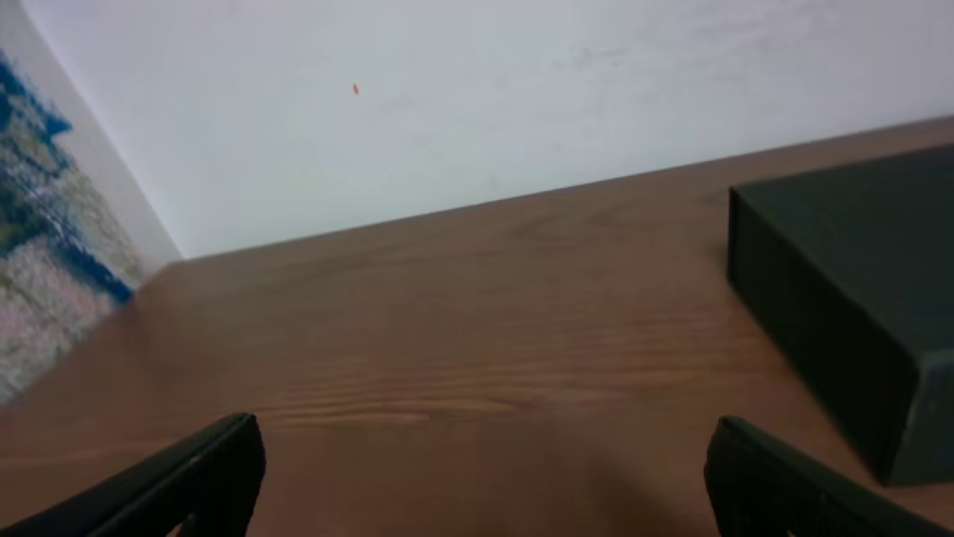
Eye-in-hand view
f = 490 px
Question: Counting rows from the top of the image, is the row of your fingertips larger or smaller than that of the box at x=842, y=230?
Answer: Larger

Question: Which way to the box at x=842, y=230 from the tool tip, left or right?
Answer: Right

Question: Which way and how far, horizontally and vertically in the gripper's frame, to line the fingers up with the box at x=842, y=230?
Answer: Right by 0.202 metres and down by 0.025 metres

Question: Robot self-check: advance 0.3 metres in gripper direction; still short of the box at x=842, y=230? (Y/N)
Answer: N

